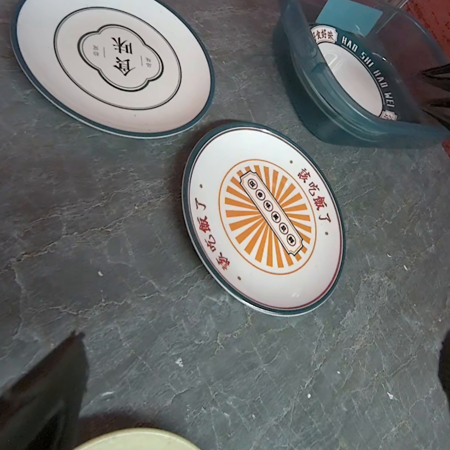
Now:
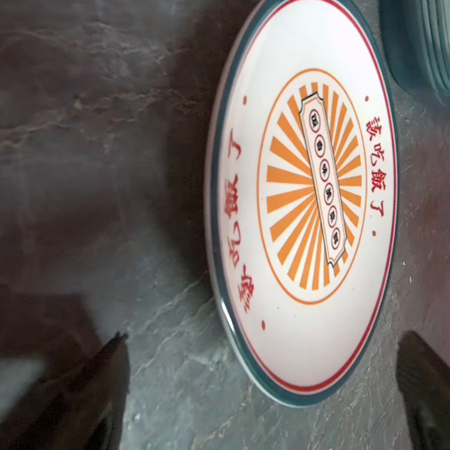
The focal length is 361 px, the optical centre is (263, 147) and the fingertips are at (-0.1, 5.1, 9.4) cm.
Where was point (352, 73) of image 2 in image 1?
[274, 153]
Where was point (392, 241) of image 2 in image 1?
[342, 235]
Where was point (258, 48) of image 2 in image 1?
[200, 163]
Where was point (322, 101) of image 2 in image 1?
[256, 173]
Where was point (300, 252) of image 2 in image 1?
[261, 248]
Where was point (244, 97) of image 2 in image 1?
[200, 185]
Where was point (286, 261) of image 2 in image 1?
[251, 252]
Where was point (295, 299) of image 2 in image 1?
[266, 272]
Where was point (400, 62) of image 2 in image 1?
[329, 131]
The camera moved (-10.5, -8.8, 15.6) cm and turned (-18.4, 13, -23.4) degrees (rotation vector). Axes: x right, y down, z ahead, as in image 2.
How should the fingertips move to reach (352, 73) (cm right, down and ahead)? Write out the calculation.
Match in image 1: (274, 153)
Lens distortion: small
With the camera's turn undone = (274, 153) rotated by (18.4, -13, 23.4) degrees = (213, 22)
Disparity in x = 213 - 352 = -139 px
Pixels from centre = 213 - 263 = -50 px
Depth = (focal length * move right - pixels from centre * move ahead) / disparity = (361 * (-10.5) - (-50) * 15.6) / (-139) = (-3790.5 - (-780)) / (-139) = -3010.5 / (-139) = 21.7 cm
Right of the camera: about 5.3 cm
Down from the camera: about -4.2 cm
From the fingertips = (right, down, depth) - fingertips = (5.3, -4.2, 21.7) - (-0.1, 5.1, 9.4) = (5.4, -9.3, 12.3) cm
Would closing now pinch that exact spot? no
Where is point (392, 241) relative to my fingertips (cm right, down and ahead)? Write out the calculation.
Match in image 1: (342, 235)
Lens distortion: small
With the camera's turn undone = (342, 235) rotated by (18.4, -13, 23.4) degrees = (243, 126)
Disparity in x = 243 - 392 = -149 px
Pixels from centre = 243 - 263 = -20 px
Depth = (focal length * move right - pixels from centre * move ahead) / disparity = (361 * (-10.5) - (-20) * 15.6) / (-149) = (-3790.5 - (-312)) / (-149) = -3478.5 / (-149) = 23.3 cm
Right of the camera: about 8.4 cm
Down from the camera: about 5.7 cm
From the fingertips = (right, down, depth) - fingertips = (8.4, 5.7, 23.3) - (-0.1, 5.1, 9.4) = (8.5, 0.6, 13.9) cm
Would closing now pinch that exact spot? no
